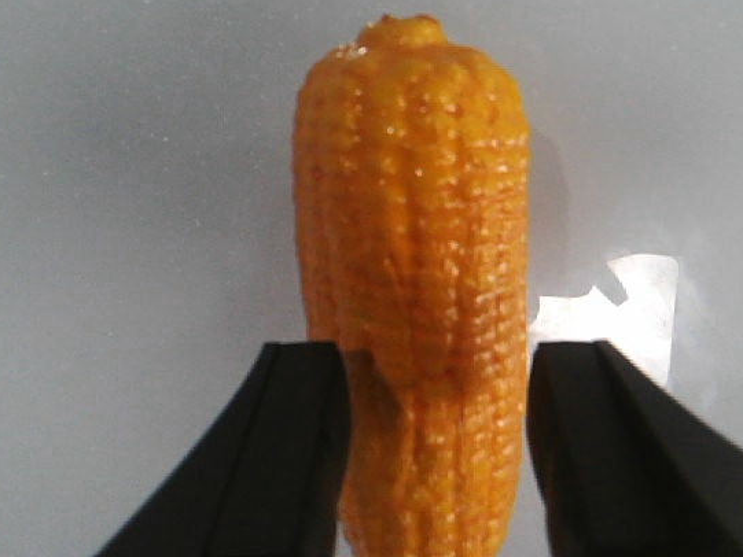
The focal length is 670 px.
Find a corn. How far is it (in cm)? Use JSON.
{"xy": [412, 131], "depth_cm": 11.7}
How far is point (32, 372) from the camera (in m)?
0.19
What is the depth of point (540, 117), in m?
0.16
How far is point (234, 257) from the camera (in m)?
0.18
